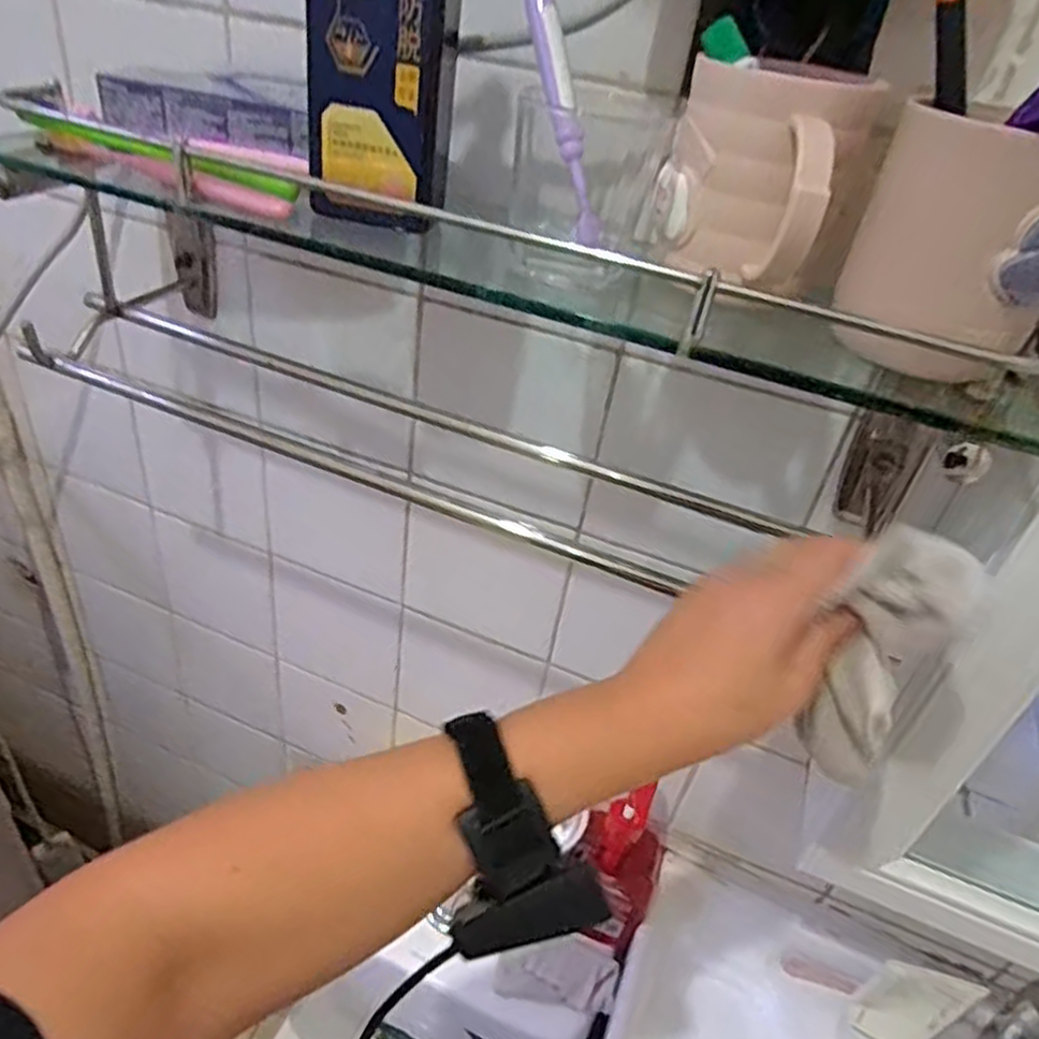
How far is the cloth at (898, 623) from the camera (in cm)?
34.6
